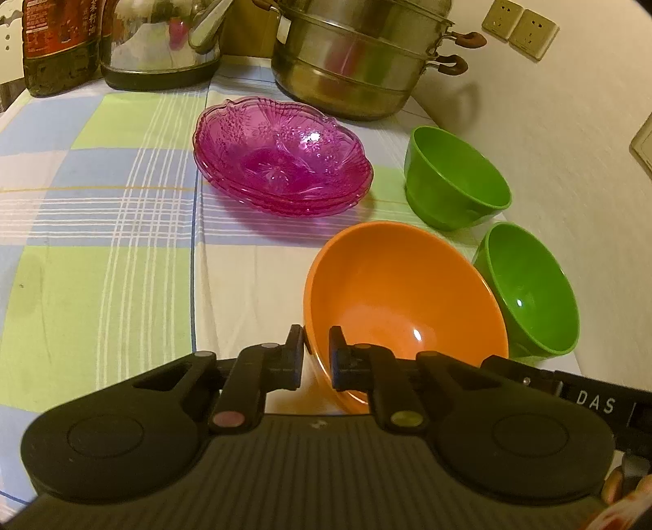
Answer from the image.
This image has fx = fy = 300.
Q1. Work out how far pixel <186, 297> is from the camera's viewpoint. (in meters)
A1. I'd estimate 0.221 m.

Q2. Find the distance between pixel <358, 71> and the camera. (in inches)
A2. 14.9 in.

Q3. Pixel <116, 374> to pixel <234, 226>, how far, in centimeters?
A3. My estimate is 16.5 cm.

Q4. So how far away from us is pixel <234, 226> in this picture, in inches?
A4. Approximately 10.7 in.

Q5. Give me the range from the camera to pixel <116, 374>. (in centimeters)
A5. Roughly 16.8 cm.

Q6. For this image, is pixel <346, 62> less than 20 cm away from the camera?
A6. no

